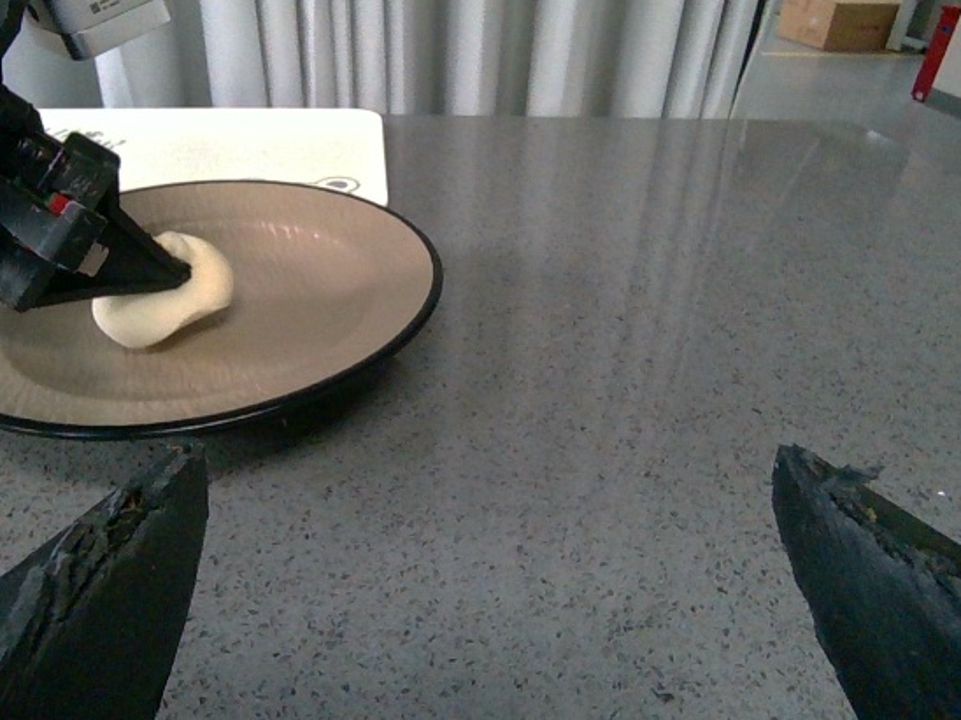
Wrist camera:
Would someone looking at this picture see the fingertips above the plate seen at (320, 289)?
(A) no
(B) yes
(A) no
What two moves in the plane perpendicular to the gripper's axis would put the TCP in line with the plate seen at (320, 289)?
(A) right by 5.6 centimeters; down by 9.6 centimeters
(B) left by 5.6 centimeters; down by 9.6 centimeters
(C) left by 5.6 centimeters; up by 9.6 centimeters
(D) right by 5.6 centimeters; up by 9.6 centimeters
(B) left by 5.6 centimeters; down by 9.6 centimeters
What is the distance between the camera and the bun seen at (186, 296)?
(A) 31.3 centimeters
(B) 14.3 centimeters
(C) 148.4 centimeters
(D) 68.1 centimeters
(A) 31.3 centimeters
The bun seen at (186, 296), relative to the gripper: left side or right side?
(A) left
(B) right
(A) left
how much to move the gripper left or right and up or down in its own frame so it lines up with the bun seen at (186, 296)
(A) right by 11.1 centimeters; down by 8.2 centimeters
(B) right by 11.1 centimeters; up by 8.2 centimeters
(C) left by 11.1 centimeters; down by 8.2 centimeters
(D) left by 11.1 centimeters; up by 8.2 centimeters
(C) left by 11.1 centimeters; down by 8.2 centimeters
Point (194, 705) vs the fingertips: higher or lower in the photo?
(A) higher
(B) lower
(B) lower
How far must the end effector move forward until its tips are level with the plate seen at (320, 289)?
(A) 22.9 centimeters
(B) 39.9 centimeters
(A) 22.9 centimeters
